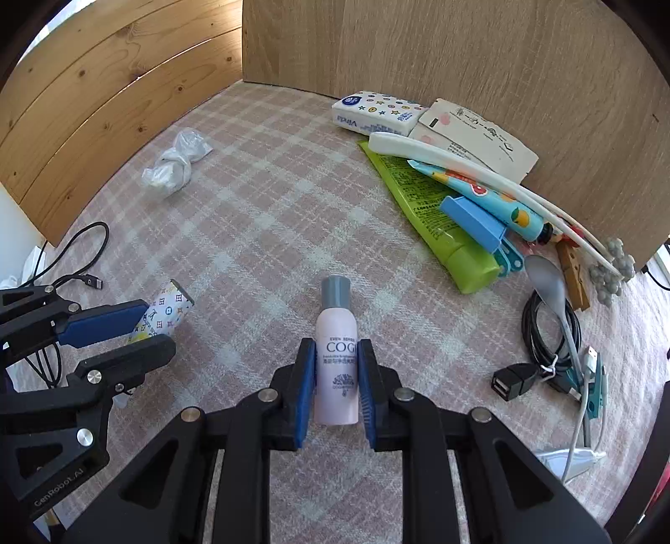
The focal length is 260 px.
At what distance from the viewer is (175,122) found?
250mm

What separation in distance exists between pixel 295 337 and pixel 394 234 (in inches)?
3.52

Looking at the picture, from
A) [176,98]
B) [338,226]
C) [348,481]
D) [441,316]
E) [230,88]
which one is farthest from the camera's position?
[230,88]

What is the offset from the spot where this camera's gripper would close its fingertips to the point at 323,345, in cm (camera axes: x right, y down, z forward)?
(-0.7, -0.7, -1.7)

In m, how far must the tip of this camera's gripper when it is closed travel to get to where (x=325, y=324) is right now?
0.021

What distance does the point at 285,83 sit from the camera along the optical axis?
254 millimetres

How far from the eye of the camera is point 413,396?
0.077 metres

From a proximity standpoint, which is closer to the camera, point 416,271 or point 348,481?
point 348,481

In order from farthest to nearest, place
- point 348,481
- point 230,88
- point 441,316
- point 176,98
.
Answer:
point 230,88 → point 176,98 → point 441,316 → point 348,481

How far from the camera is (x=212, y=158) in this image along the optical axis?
0.675ft

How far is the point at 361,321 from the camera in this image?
0.141 m

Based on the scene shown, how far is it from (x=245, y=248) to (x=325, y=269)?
5.6 centimetres

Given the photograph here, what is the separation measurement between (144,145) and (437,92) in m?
0.346

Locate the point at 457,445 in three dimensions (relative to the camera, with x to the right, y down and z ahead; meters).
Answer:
(0.038, 0.052, 0.063)

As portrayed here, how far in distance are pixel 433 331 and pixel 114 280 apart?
242 millimetres

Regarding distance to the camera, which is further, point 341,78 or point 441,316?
point 341,78

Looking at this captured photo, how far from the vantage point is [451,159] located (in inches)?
6.06

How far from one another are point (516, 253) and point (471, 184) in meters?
0.054

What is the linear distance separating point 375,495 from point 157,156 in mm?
362

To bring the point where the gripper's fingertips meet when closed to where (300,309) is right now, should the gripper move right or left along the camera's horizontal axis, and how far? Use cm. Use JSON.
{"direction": "left", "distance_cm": 2.1}

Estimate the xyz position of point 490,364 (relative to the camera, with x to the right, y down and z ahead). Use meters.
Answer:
(0.091, 0.050, 0.126)

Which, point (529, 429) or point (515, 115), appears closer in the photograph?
point (529, 429)

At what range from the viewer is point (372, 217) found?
169mm

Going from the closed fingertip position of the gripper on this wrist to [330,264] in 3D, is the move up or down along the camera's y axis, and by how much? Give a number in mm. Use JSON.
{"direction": "up", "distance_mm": 45}

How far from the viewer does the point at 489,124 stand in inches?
6.27

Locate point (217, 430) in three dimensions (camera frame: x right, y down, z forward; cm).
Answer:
(-3.7, 4.7, 6.4)

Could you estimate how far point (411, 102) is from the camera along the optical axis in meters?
0.183
